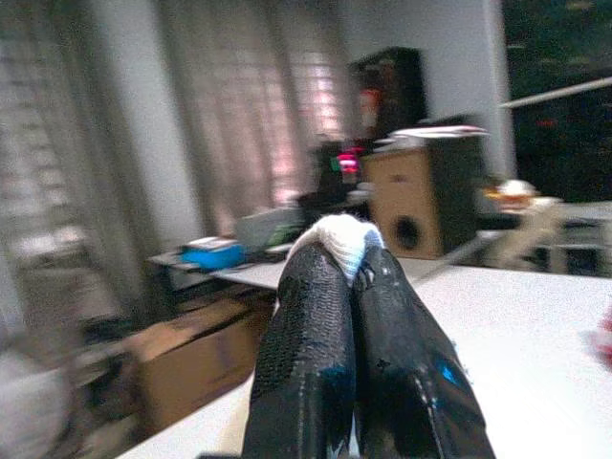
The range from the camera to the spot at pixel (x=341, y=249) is 8cm.
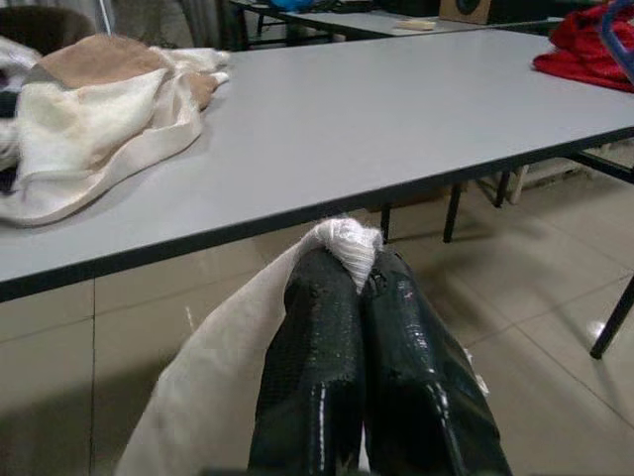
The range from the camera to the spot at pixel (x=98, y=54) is 39cm.
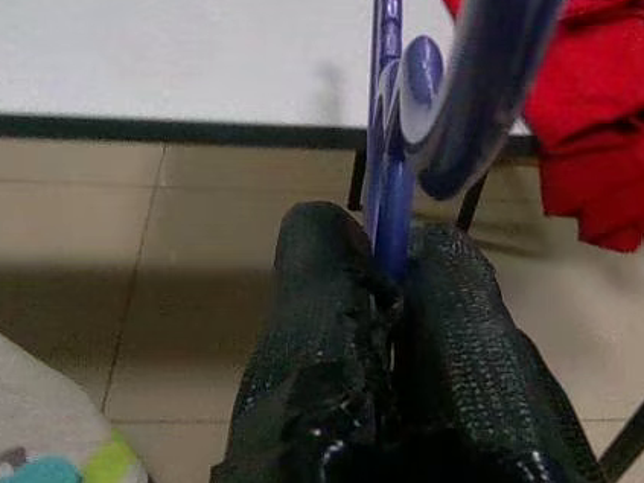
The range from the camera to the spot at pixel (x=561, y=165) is 30cm.
